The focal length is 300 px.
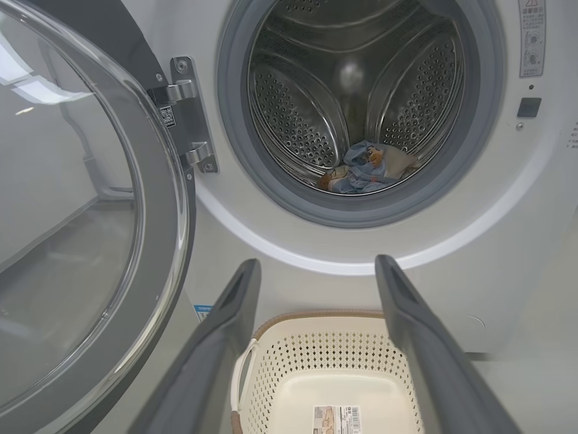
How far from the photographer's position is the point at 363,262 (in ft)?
1.524

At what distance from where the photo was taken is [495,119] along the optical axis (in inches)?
13.12

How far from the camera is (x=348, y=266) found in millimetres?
469

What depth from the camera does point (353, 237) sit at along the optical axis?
1.488ft

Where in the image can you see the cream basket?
[336,374]

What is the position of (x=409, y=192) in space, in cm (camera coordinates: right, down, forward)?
(17.2, -3.5, 40.8)

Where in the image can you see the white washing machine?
(528,199)

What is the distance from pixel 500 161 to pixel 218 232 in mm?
404

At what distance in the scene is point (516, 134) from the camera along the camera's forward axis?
332 millimetres

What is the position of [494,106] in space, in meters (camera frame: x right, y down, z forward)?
(0.243, -0.131, 0.328)

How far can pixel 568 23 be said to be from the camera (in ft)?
0.883

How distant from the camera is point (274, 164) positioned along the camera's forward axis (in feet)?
1.400

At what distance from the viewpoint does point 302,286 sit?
0.491 meters
